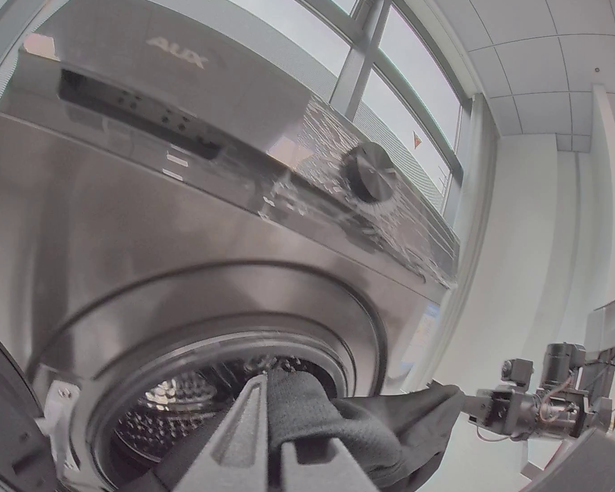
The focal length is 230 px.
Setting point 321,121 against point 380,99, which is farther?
point 380,99

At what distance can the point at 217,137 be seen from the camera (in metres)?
0.134

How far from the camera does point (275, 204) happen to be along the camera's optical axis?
16.9cm

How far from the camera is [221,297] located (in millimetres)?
168

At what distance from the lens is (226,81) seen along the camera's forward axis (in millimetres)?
131

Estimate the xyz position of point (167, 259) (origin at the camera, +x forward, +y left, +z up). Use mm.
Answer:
(135, 91, -9)

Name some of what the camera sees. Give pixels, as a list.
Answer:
- drum (196, 408)
- black garment (340, 435)

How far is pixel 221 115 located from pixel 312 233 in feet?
0.367

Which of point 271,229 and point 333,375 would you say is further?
point 333,375

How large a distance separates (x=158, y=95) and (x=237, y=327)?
0.177 meters

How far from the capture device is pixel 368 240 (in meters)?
0.230

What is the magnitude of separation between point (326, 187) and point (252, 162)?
0.063m

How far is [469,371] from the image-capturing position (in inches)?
70.12

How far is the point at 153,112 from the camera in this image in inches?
4.36

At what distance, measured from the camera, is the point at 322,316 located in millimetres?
233

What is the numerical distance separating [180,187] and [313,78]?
1238 millimetres

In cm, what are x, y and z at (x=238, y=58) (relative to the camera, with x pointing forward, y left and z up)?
(13.7, 4.5, 13.7)

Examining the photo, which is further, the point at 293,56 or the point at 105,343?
the point at 293,56
